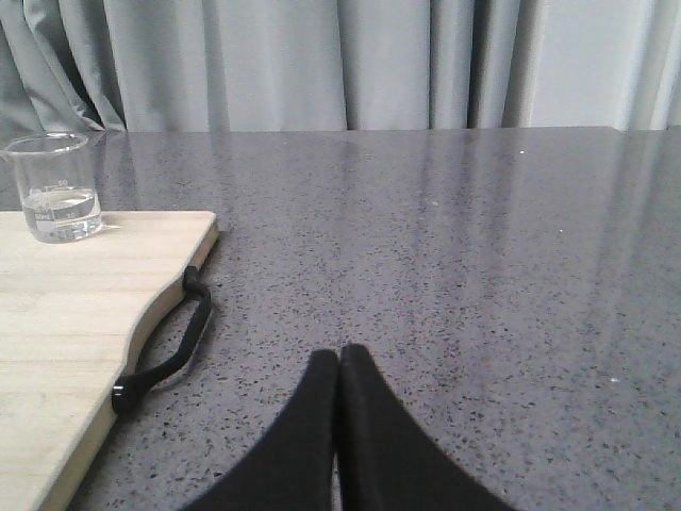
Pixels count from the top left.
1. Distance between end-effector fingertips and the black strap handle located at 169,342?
approx 179 millimeters
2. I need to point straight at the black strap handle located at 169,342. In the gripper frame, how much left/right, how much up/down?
89 millimeters to the left, then 71 millimeters down
